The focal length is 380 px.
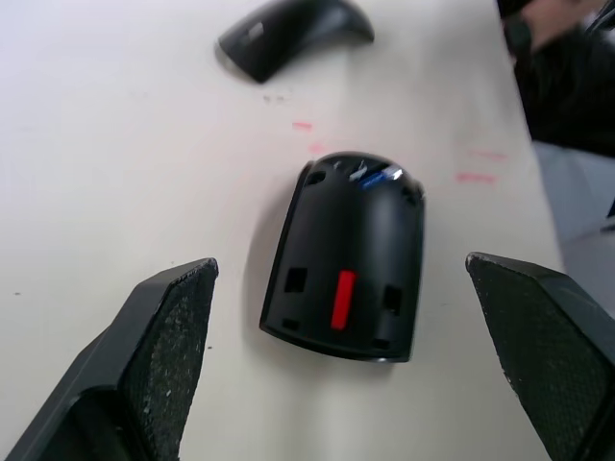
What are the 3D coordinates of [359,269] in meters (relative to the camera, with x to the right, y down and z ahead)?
(0.019, 0.014, 0.141)

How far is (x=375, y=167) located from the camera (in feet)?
0.554

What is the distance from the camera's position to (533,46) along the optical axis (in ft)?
2.003

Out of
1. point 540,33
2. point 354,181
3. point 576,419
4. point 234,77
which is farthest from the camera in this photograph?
point 540,33

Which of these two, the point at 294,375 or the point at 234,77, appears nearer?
the point at 294,375

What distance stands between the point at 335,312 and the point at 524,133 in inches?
6.65

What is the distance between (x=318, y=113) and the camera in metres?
0.222

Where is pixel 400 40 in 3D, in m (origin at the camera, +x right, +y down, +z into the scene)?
(0.065, -0.139, 0.267)

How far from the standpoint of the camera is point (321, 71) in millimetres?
244

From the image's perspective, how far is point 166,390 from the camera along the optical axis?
6.7cm

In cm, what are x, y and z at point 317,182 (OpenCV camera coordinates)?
(0.3, -2.2, 16.4)

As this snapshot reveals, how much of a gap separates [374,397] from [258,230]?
0.287ft

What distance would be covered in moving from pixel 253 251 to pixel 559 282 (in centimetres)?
12.3

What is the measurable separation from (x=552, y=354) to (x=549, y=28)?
2.327 ft

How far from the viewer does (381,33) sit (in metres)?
0.271

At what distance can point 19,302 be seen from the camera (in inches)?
5.92

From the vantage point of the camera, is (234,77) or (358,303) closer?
(358,303)

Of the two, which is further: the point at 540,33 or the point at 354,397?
the point at 540,33

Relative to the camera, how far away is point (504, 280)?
0.279ft

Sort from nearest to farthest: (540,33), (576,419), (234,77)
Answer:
(576,419) → (234,77) → (540,33)

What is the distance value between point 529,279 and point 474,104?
0.191m

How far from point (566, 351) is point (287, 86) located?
0.212 meters

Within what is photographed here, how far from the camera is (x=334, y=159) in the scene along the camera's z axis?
17.2cm
